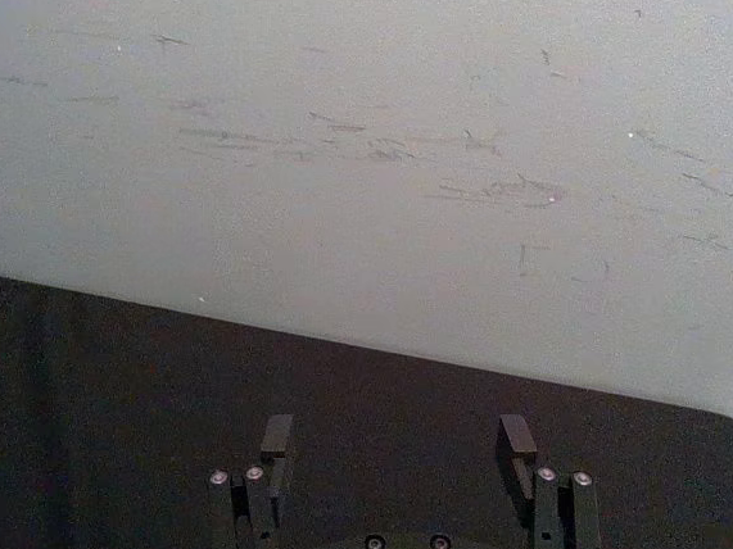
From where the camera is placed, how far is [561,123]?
12.75 inches

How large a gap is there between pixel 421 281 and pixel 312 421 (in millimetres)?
134

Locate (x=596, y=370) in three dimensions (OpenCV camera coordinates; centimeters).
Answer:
(18.9, 7.9, 41.2)

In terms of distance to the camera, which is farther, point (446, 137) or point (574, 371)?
point (574, 371)

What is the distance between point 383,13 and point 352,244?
16.2cm

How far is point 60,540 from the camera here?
261mm

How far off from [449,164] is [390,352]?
0.171m

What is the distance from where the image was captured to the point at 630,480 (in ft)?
1.104

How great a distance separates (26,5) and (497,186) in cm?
34.4

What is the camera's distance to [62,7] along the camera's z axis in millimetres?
338

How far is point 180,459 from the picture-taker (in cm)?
31.1

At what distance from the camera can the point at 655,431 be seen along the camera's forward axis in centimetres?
37.7

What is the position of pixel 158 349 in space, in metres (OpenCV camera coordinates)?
(-0.160, 0.058, 0.391)

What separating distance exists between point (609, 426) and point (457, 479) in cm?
13.6

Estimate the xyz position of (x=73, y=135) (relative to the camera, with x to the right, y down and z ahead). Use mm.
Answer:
(-222, -106, 383)

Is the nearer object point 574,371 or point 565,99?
point 565,99

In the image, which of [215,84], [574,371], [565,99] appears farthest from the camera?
[574,371]

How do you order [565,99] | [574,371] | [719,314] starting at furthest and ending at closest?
[574,371] > [719,314] > [565,99]

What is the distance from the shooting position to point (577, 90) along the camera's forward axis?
1.025 ft

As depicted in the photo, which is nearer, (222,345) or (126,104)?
(126,104)

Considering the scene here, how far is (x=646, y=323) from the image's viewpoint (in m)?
0.384

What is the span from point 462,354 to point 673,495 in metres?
0.174

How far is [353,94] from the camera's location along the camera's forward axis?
0.336 meters
